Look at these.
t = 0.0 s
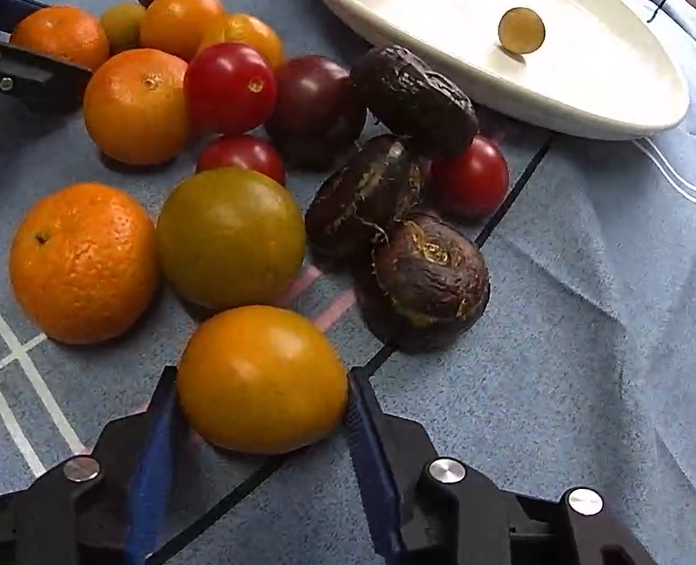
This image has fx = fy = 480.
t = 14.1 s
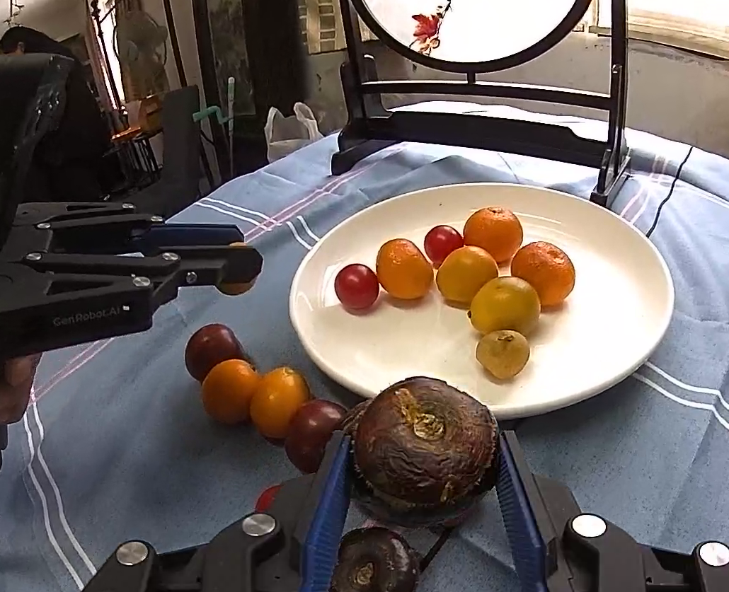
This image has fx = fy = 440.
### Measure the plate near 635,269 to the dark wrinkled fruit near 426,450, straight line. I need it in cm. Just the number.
24.1

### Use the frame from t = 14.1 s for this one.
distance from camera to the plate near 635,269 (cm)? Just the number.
26.2

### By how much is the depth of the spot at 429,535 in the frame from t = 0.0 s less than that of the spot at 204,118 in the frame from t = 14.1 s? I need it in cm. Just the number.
177.1

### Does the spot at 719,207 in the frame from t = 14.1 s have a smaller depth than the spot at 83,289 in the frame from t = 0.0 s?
No.

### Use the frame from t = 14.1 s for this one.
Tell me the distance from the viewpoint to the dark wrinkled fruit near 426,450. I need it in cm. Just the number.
10.4

